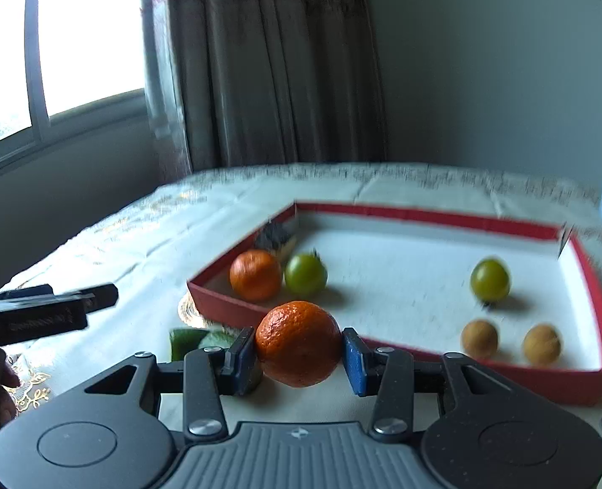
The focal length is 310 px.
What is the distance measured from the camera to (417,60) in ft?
3.35

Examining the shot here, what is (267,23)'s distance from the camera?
80.0 cm

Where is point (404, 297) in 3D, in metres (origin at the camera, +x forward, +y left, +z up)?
(0.243, -0.083, -0.042)

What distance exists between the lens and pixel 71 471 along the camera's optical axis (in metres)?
0.03

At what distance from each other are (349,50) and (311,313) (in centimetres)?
125.7

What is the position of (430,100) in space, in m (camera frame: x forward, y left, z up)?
(1.060, -0.499, 0.560)

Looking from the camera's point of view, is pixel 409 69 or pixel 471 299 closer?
pixel 471 299

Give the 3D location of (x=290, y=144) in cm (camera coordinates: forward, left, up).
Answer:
(98.5, 3.4, 32.2)

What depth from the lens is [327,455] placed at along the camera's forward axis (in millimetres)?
47

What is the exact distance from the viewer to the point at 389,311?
0.23m

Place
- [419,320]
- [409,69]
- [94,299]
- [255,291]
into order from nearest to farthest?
1. [94,299]
2. [419,320]
3. [255,291]
4. [409,69]

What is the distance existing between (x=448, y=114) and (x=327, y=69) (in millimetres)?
490

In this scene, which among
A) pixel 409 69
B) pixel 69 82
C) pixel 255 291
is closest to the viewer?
pixel 255 291

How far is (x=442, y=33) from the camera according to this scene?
89.6 centimetres

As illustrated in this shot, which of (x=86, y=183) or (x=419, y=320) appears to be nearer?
(x=419, y=320)

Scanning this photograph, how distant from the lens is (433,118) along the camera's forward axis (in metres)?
1.09

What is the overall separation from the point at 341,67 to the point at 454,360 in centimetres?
124.0

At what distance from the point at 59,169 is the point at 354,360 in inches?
39.36

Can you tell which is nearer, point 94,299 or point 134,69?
point 94,299

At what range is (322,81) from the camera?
108.7cm

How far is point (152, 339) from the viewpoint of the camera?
232mm

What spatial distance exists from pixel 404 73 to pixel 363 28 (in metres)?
0.27

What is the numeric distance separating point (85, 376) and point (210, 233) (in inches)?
9.96
